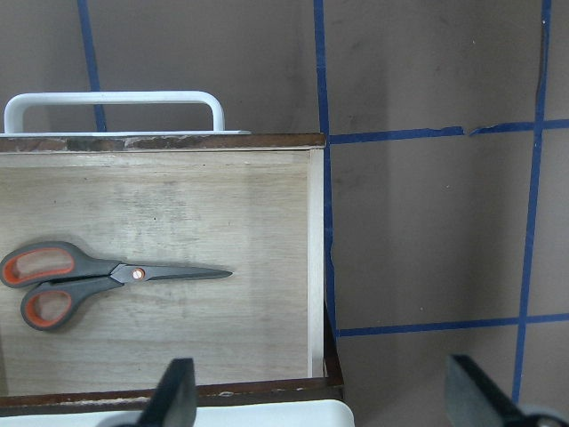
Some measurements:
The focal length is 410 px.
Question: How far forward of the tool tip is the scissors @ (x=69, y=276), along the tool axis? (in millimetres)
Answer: 195

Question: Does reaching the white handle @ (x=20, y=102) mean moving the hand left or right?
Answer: left

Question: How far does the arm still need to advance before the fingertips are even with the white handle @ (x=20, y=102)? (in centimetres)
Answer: 16.7

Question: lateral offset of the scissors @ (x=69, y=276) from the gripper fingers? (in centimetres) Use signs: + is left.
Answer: 20.0

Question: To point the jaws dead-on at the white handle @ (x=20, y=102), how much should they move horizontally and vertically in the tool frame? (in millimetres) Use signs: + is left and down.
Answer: 216, -129

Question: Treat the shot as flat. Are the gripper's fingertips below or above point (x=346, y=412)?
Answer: above

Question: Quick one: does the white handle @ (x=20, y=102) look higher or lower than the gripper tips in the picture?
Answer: higher

